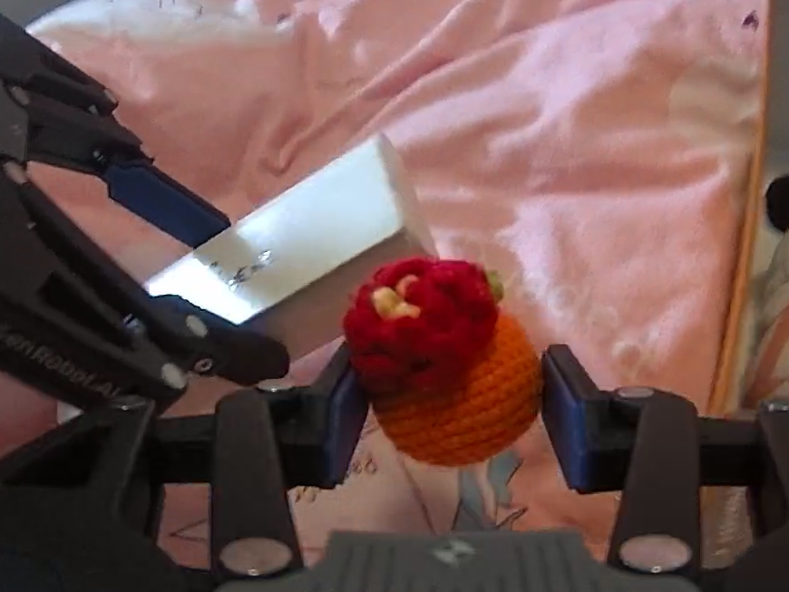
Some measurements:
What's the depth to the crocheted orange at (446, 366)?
0.126 metres.
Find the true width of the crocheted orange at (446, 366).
0.034 metres.
